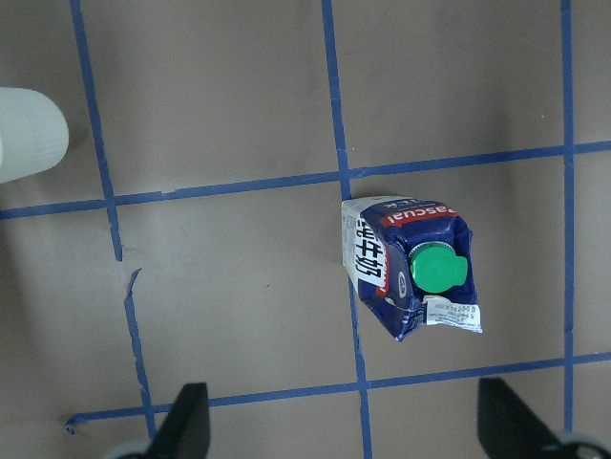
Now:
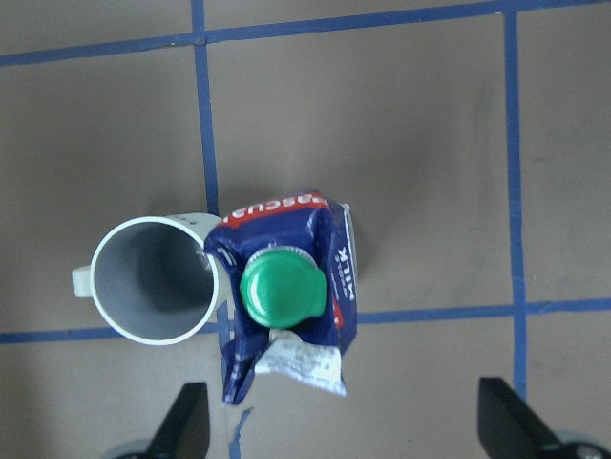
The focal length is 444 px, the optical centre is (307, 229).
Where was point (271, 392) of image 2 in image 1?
[154, 254]
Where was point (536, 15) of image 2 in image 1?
out of view
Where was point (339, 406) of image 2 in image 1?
[210, 263]
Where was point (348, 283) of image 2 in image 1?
moved
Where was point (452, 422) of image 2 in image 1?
[299, 268]
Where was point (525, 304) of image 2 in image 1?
[348, 170]
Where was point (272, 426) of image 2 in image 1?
[158, 283]
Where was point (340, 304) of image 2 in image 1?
moved
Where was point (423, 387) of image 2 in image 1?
[275, 242]
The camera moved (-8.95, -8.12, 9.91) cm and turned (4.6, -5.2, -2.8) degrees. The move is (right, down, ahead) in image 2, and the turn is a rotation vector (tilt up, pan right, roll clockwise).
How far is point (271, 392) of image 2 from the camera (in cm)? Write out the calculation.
In image 1: (154, 254)
Lens distortion: small
With the camera's turn undone = (154, 254) rotated by (-4.6, 5.2, 2.8) degrees = (195, 282)
Parallax in y = 282 − 392 = -110 px
Pixels from centre = 282 − 229 = 53 px
Depth = (focal length × move down − pixels from centre × move ahead) / parallax = (444 × (-8.12) − 53 × 9.91) / (-110) = (-3605.28 − 525.23) / (-110) = -4130.51 / (-110) = 37.6 cm
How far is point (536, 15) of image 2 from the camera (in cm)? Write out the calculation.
In image 1: out of view, so can't triangulate
Estimated depth ≈ 33.3 cm
